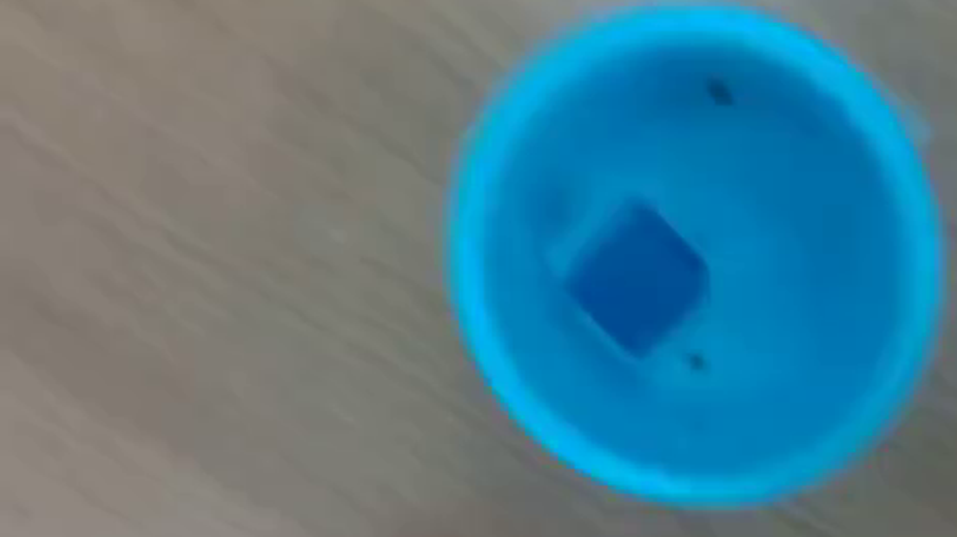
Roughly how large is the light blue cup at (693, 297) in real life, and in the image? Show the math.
True span: about 10.1 cm
Edge pixels: (693, 7), (693, 504)
Span in the image = 504 - 7 = 497 px
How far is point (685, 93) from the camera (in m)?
0.309
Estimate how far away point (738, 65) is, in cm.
25.7
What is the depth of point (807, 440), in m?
0.268
